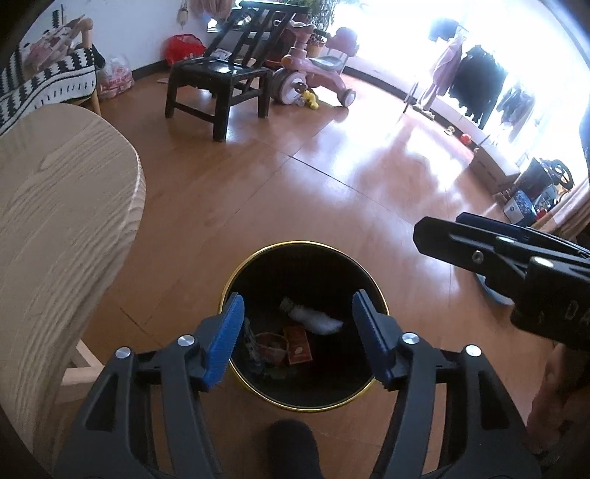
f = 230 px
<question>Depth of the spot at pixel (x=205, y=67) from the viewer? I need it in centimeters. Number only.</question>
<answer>72.8</answer>
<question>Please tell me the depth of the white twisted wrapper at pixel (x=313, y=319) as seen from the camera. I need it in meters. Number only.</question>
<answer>0.462</answer>
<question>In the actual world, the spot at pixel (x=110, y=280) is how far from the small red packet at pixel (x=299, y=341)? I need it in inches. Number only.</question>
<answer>17.5</answer>
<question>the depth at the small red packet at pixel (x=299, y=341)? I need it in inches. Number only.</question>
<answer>18.4</answer>
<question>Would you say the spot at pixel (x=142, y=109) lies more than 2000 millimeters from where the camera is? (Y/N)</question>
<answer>N</answer>
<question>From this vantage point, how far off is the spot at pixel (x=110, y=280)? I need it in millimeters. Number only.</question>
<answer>86</answer>
